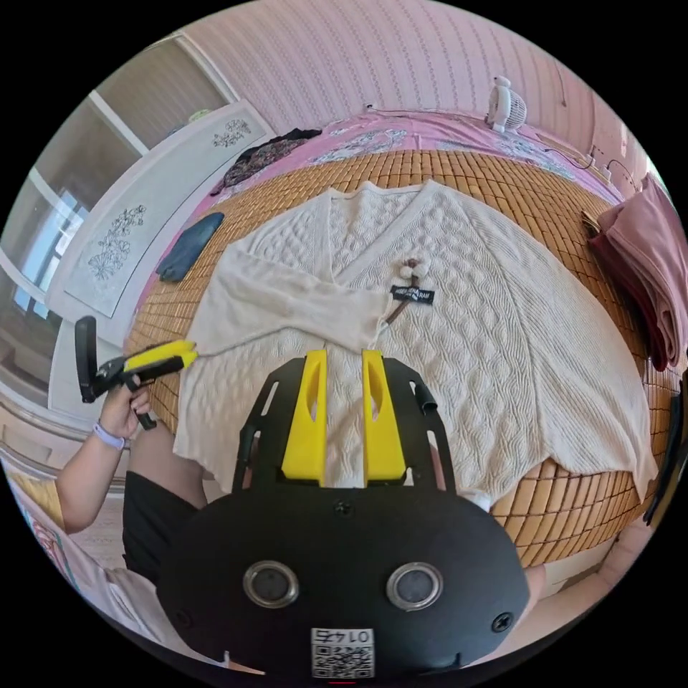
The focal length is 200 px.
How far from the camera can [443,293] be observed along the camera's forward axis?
201 mm

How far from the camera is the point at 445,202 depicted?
0.247m

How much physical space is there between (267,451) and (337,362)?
152mm

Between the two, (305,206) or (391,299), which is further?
(305,206)

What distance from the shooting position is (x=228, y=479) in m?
0.207

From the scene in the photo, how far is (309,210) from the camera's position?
344 millimetres

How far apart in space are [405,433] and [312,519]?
4.4 cm

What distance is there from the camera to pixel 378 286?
0.760 feet

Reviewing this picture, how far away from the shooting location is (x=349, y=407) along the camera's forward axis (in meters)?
0.191

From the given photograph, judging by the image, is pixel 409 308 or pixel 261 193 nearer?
pixel 409 308

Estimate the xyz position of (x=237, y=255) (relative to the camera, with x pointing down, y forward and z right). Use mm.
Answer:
(-206, 371, -234)

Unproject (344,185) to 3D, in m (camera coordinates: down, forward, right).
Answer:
(-0.367, 0.358, -0.003)

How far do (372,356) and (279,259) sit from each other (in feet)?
0.961

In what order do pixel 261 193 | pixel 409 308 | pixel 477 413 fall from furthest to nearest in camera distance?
pixel 261 193, pixel 409 308, pixel 477 413

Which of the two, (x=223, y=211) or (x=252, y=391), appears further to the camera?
(x=223, y=211)

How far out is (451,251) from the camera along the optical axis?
216mm

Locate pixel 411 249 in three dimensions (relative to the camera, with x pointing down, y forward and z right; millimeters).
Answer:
(-133, 237, 87)

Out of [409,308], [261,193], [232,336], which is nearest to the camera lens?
[409,308]

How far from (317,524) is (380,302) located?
213 mm

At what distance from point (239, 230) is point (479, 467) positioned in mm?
641

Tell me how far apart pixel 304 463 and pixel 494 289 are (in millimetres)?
239

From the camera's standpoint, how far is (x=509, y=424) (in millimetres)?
136

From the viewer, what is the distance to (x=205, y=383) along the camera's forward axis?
26.9cm
